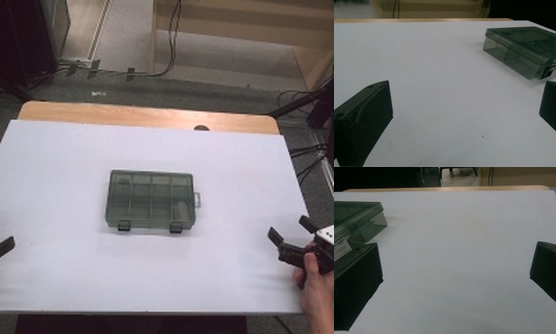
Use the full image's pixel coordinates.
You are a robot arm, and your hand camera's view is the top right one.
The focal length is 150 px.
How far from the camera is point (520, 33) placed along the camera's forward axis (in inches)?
13.79

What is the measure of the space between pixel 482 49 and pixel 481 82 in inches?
5.21

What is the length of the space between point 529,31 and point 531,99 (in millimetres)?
251

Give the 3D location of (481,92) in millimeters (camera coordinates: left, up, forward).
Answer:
(-53, -13, 216)

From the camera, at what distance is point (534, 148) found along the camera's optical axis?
15.3 cm

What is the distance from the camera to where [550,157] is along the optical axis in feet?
0.480

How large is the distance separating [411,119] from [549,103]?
12.5 centimetres

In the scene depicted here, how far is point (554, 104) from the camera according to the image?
3.30 inches

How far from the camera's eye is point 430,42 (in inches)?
13.01

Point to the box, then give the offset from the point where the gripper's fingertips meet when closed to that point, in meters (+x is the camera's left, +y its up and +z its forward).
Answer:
[533, 48], offset (-0.144, 0.063, 0.151)

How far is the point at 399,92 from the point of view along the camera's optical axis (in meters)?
0.191

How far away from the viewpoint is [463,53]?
311 mm

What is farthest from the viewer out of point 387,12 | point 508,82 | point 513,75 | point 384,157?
point 387,12

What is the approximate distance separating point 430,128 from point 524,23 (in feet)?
2.187

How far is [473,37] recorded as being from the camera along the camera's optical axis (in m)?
0.395

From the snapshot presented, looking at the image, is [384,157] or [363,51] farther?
[363,51]

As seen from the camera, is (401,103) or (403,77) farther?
(403,77)

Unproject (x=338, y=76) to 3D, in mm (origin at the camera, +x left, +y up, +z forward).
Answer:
(137, 8, 197)
